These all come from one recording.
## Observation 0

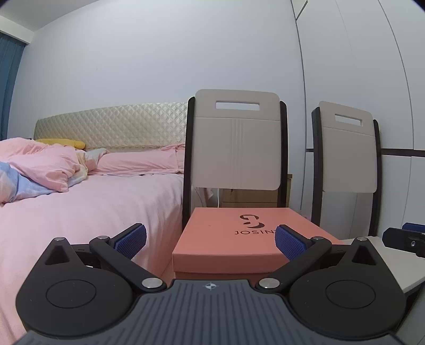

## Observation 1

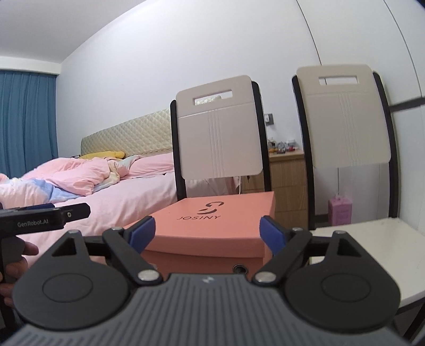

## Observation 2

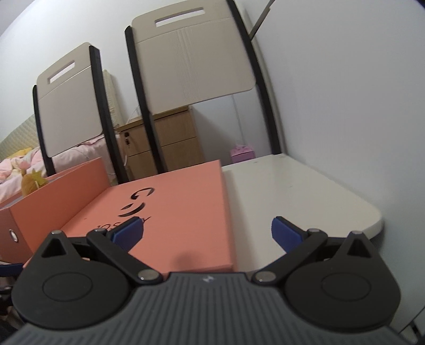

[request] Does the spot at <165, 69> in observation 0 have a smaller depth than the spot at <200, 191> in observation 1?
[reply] no
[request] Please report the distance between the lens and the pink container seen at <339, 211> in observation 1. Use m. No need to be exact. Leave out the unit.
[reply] 1.0
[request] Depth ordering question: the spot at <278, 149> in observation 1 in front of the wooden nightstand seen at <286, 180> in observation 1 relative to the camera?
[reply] no
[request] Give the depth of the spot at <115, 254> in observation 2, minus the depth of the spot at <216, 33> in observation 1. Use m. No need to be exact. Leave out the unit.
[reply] -1.4
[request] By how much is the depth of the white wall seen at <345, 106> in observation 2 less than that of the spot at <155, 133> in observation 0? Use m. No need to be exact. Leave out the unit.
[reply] 1.2
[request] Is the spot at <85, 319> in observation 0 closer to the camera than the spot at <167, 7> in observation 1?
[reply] yes
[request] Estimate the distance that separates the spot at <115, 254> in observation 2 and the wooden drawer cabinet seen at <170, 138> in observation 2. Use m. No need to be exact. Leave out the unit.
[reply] 1.0
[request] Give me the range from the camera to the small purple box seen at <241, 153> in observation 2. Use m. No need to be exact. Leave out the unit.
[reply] 1.2
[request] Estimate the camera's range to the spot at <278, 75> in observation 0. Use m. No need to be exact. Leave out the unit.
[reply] 1.5
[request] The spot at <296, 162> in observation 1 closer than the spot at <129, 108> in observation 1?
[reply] yes
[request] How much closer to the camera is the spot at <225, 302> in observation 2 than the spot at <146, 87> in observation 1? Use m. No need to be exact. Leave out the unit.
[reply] 1.7
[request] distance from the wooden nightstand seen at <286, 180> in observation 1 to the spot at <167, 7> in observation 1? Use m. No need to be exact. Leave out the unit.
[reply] 2.1
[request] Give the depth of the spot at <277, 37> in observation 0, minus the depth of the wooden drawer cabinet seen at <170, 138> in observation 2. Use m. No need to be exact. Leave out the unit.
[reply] 0.4
